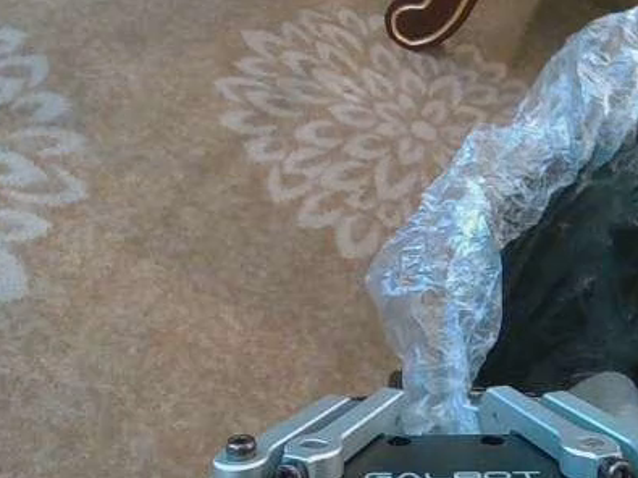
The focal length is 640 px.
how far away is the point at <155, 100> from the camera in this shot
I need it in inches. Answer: 25.3 in
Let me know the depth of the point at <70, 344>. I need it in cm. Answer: 47.4 cm
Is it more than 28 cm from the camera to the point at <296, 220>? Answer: yes
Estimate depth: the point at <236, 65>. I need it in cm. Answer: 71.0 cm
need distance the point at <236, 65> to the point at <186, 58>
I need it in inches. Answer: 2.1 in
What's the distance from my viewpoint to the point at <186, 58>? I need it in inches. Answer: 27.3 in
